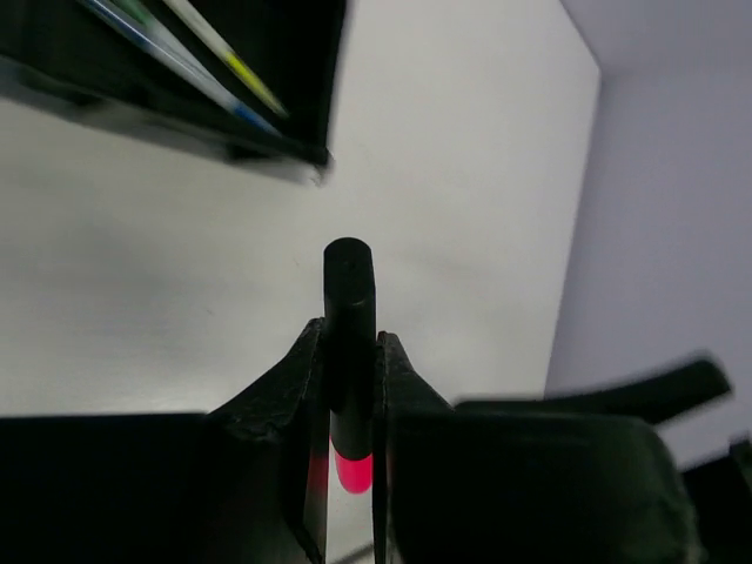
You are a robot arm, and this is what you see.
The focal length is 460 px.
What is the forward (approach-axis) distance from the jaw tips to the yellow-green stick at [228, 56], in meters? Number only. 0.201
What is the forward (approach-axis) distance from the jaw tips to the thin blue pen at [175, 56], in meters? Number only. 0.175
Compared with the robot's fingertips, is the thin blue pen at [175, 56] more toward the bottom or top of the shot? top
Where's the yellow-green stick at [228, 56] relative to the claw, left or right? left
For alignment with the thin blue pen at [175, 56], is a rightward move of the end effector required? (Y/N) N
